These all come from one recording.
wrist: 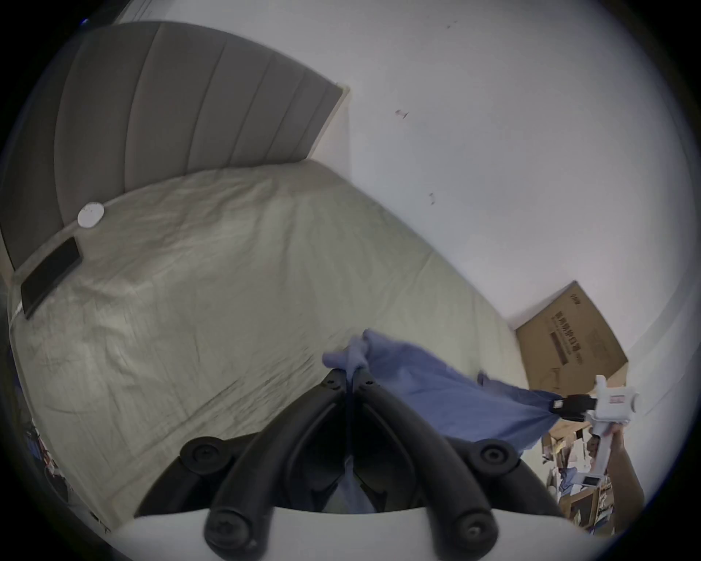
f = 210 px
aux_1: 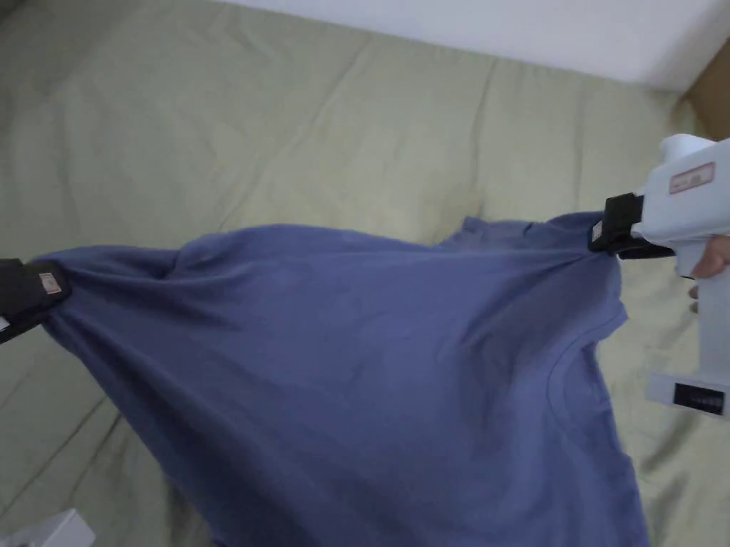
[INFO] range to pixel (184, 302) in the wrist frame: 215 millimetres
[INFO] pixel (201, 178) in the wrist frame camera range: 374 millimetres
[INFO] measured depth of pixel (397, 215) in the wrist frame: 927 millimetres
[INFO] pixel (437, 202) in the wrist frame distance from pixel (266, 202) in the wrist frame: 725 millimetres
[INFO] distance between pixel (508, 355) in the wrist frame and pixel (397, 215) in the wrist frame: 817 millimetres
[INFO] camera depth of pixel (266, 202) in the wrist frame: 443 millimetres
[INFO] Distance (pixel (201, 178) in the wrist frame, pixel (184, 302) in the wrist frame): 348 millimetres
